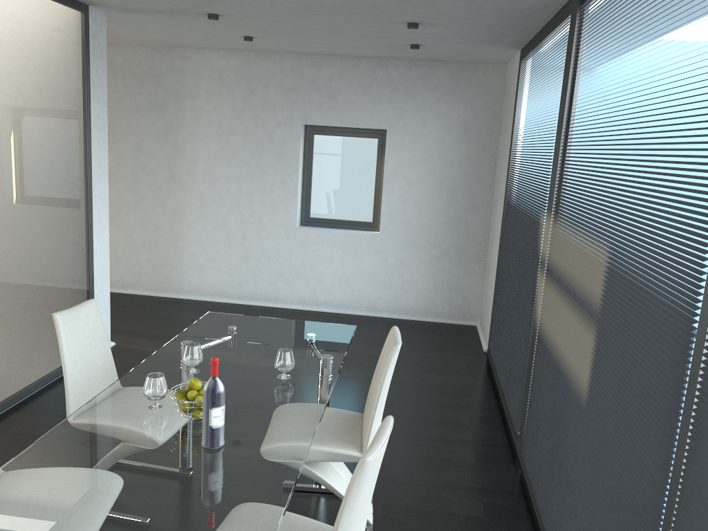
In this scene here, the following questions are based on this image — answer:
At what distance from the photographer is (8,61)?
371cm

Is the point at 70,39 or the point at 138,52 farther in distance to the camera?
the point at 138,52

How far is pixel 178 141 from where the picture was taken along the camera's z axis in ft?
21.7

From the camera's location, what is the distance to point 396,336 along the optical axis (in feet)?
9.43

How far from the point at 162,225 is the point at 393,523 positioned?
15.6 ft

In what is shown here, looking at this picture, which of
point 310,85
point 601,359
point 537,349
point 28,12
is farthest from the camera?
point 310,85

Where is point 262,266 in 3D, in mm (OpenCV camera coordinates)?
(-1010, 11, 6761)

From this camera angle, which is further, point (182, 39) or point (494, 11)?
point (182, 39)

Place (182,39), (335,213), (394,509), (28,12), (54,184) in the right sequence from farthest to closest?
(335,213), (182,39), (54,184), (28,12), (394,509)

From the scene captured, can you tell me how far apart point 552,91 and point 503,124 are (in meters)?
2.21

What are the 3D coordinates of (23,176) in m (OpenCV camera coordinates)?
(-2.13, -0.57, 3.94)

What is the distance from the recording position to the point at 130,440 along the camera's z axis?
219 centimetres

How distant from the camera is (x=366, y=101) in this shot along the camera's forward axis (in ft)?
20.7

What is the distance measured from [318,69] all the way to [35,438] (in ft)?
14.2

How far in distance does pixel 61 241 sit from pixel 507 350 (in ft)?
11.0

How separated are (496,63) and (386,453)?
4.11 m

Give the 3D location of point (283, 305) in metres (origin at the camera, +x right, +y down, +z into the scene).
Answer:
(-0.78, 0.44, 6.80)

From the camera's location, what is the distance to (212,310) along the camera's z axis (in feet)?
21.4

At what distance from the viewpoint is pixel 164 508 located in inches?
71.1

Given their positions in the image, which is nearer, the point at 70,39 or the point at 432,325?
the point at 70,39

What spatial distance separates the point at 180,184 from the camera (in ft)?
22.0

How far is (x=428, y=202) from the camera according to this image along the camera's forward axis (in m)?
6.43

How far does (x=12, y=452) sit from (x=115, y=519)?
215 cm
